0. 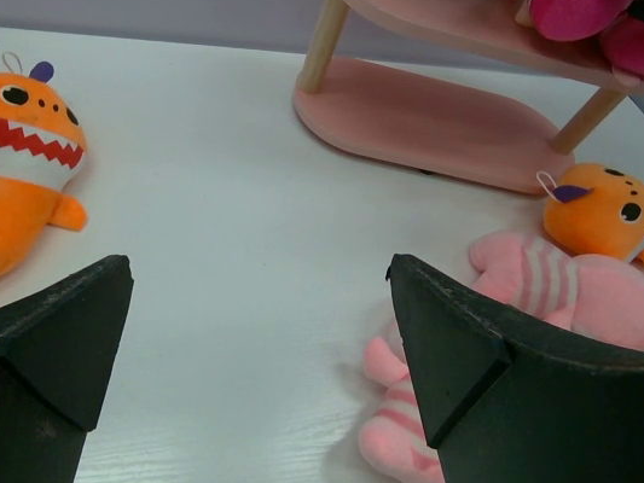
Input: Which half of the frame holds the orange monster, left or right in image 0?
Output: left
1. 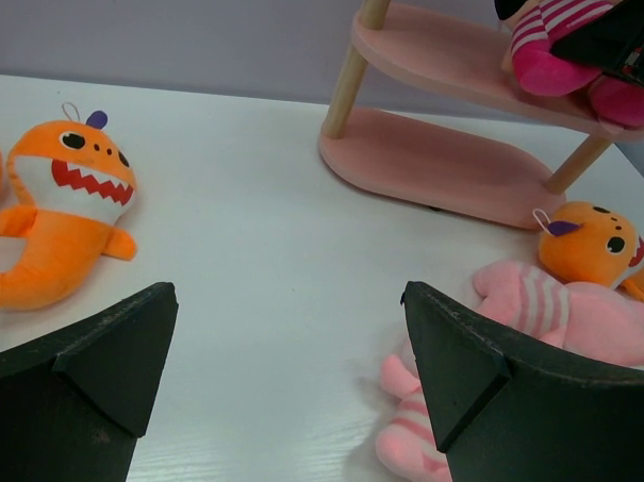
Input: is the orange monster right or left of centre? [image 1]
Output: left
